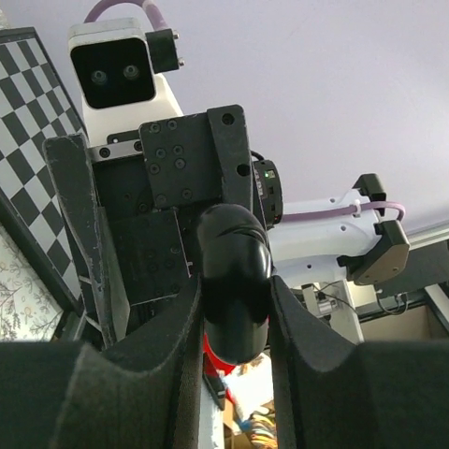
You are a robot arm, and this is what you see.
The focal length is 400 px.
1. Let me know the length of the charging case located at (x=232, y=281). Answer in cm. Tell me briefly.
Measured along its longest side, the charging case located at (x=232, y=281) is about 5.7 cm.
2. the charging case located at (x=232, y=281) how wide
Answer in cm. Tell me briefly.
The width across the charging case located at (x=232, y=281) works out to 2.2 cm.
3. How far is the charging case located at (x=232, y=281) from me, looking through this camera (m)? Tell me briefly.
The camera sees the charging case located at (x=232, y=281) at a depth of 0.128 m.
